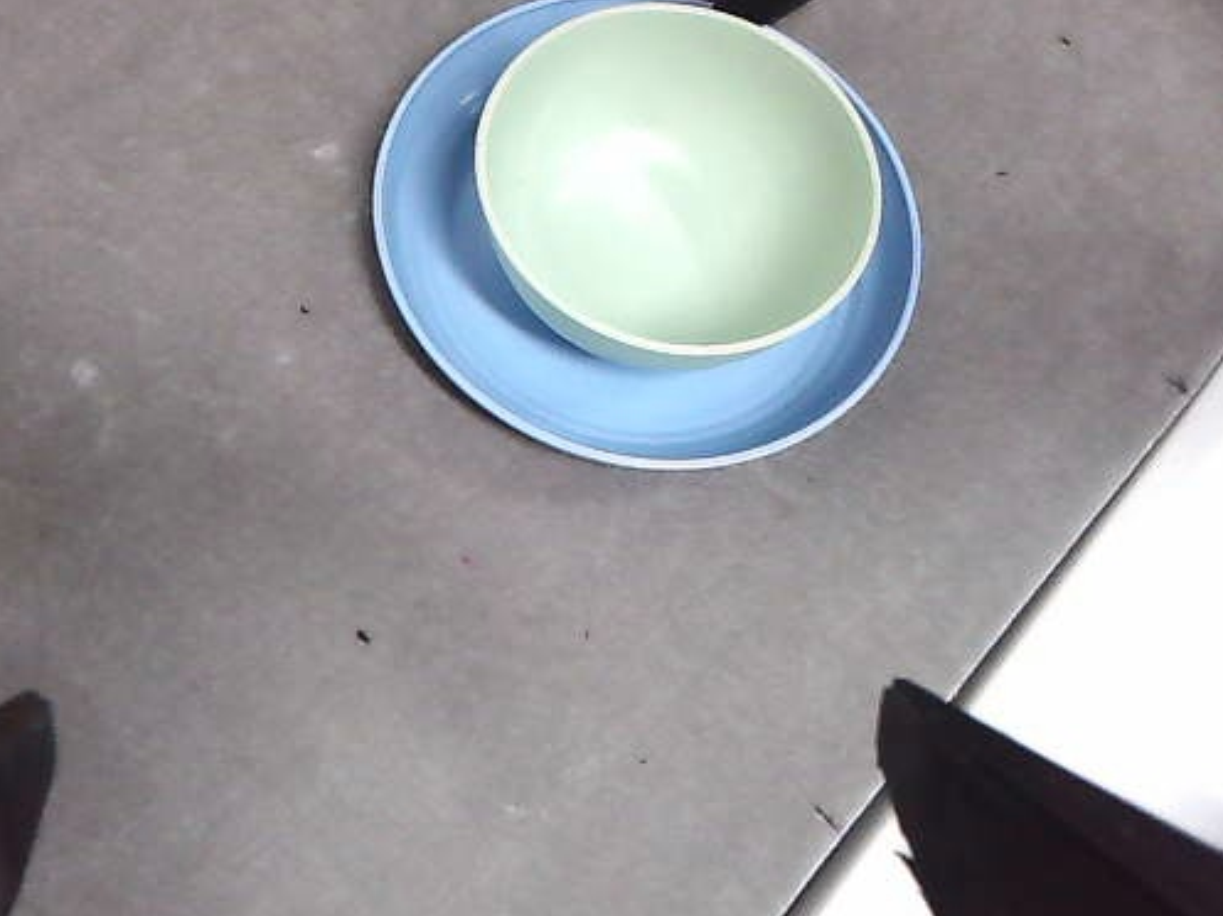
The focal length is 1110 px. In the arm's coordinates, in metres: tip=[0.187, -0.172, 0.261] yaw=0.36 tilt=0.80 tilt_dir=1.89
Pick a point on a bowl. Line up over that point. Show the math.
Bowl: pixel (675, 180)
Going straight down, the gripper lands at: (451, 882)
Gap right in the image ≈ 0.086 m
Gap up in the image ≈ 0.248 m
Image right, in the arm's axes = (cos(yaw), sin(yaw)) = (cos(0.36), sin(0.36)) = (0.936, 0.352)
Image up, in the arm's axes = (-sin(yaw), cos(yaw)) = (-0.352, 0.936)
Move = gap right × image right + gap up × image up = 0.086 × (0.936, 0.352) + 0.248 × (-0.352, 0.936) = (-0.007, 0.262) m
Target = tip + move = (0.187, -0.172) + (-0.007, 0.262) = (0.180, 0.090) m
Length of the move = √((-0.007)² + 0.262²) = 0.262 m
Already lined up (within 0.02 m)? 0.262 ≥ 0.02, so no
